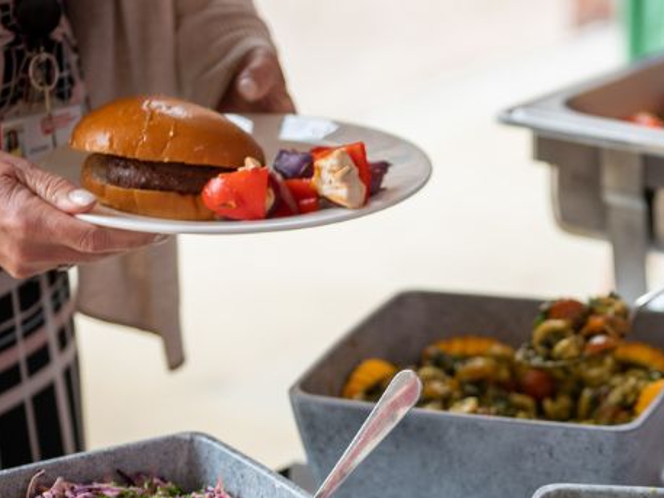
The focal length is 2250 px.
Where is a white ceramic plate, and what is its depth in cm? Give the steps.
Pixel: (273, 141)
Opposite edges: (50, 170), (427, 158)
Size in pixels = sqrt((427 - 50)^2 + (170 - 158)^2) = 377 px
Physical size: about 25.7 cm
Distance = focal length * physical size / size in pixels = 2250 * 25.7 / 377 = 153.4 cm
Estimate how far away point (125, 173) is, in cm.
142.0
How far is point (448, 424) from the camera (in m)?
1.48
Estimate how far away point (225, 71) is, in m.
1.70
